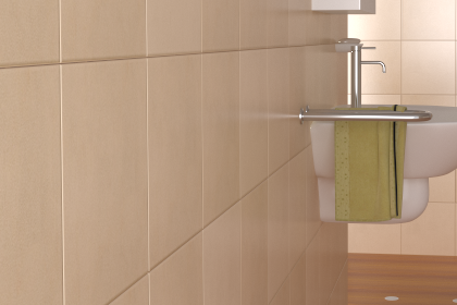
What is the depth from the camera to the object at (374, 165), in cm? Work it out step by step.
Edges: (370, 119), (370, 222)
True span across the view ≈ 26.8 cm
Span in the image = 222 − 119 = 103 px
Focal length ≈ 960 px
Depth = focal length × true span / span in the image = 960 × 26.8 / 103 = 249.8 cm
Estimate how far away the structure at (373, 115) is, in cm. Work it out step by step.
Edges: (298, 115), (432, 115)
True span across the view ≈ 34.1 cm
Span in the image = 432 − 298 = 134 px
Depth = focal length × true span / span in the image = 960 × 34.1 / 134 = 244.3 cm
